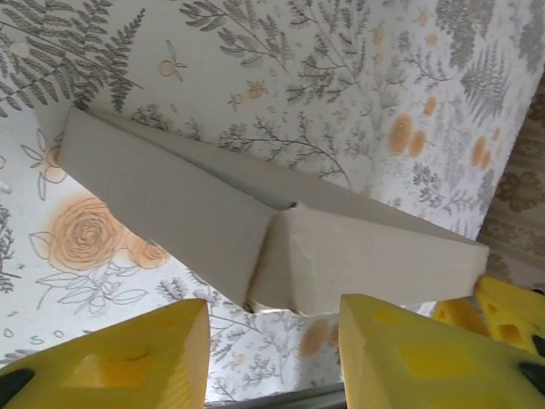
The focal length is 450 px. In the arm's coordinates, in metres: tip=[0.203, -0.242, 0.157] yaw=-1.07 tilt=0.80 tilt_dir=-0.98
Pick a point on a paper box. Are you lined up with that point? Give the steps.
Paper box: at (281, 239)
Going straight down, the gripper lands at: (29, 148)
Error right in the picture: about 0.017 m
Error up in the picture: about 0.006 m (measured in the arm's xy plane; from this camera angle, the point appears below the landing spot)
Picture right, in the arm's axes = (cos(yaw), sin(yaw)) = (cos(-1.07), sin(-1.07)) = (0.480, -0.877)
Picture up, in the arm's axes = (-sin(yaw), cos(yaw)) = (0.877, 0.480)
Move = error right * picture right + error up * picture up = 0.017 * (0.480, -0.877) + 0.006 * (0.877, 0.480) = (0.013, -0.012) m
Goal = tip + move = (0.203, -0.242) + (0.013, -0.012) = (0.216, -0.254) m
Distance to move = sqrt(0.013^2 + (-0.012)^2) = 0.018 m
Lined up (within 0.02 m)? 0.018 < 0.02, so yes
